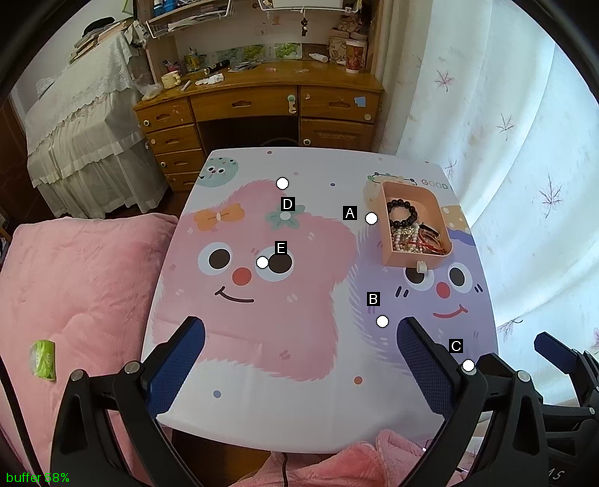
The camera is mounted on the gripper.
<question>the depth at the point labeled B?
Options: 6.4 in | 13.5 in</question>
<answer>13.5 in</answer>
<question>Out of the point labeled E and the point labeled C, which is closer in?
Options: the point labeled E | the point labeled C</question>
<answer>the point labeled C</answer>
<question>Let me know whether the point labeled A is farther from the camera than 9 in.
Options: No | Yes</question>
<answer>Yes</answer>
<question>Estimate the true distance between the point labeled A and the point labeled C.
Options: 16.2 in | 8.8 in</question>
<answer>16.2 in</answer>
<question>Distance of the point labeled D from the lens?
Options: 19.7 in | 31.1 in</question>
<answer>19.7 in</answer>
